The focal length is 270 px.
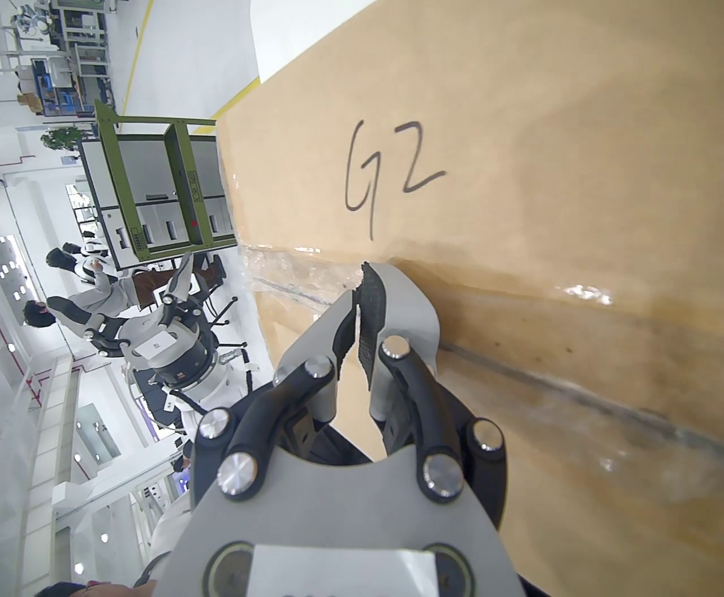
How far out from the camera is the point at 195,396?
324mm

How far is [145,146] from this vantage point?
4.167ft

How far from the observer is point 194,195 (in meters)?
1.287

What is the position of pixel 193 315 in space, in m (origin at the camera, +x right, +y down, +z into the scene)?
(-0.179, 0.029, 0.317)

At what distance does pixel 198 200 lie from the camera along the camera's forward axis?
4.260 feet

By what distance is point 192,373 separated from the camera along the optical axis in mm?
316

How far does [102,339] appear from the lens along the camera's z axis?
0.927 ft

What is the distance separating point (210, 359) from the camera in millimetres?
330

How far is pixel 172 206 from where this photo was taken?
1483 millimetres

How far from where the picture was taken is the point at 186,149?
1.201 meters

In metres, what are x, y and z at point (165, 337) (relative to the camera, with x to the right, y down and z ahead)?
(-0.197, 0.050, 0.294)
